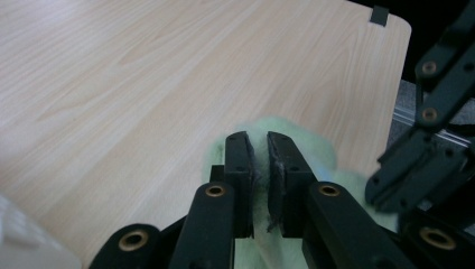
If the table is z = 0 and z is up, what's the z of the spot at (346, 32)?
Its height is 0 in.
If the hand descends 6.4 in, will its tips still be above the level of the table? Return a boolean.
False
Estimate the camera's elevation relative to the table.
It's 7 in up.
